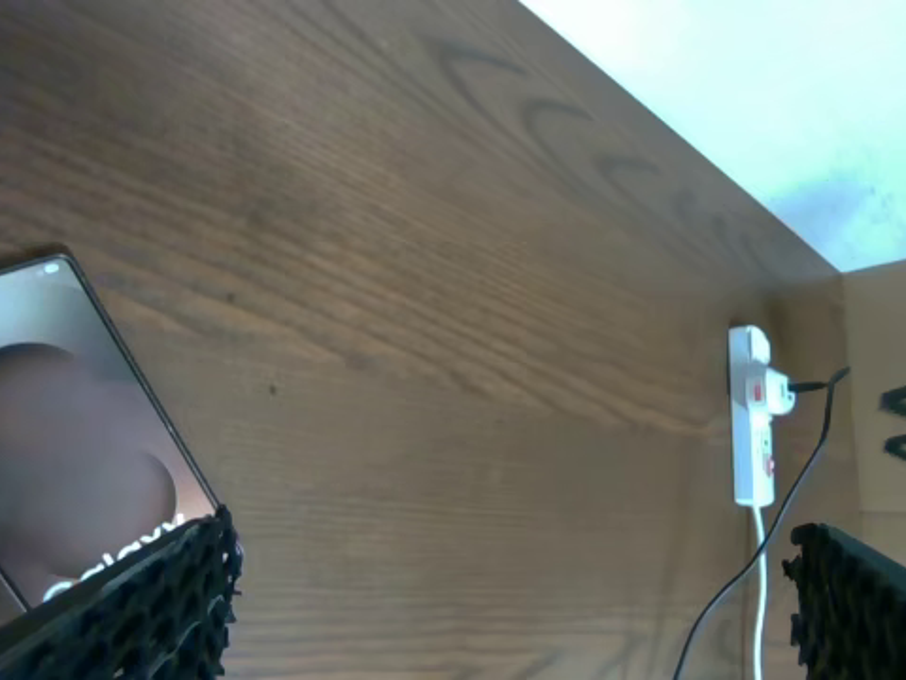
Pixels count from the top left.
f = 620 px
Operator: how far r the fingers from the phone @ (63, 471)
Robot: 0.254 meters
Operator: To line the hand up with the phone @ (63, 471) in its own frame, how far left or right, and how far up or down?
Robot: 0.197 meters left; 0.089 meters down
